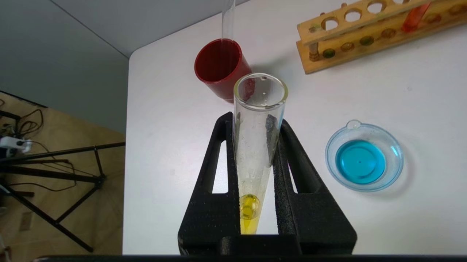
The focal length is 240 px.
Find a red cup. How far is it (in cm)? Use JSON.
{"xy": [221, 64], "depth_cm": 43.6}
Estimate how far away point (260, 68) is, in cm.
44.9
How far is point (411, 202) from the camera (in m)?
0.300
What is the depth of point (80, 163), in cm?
169.1
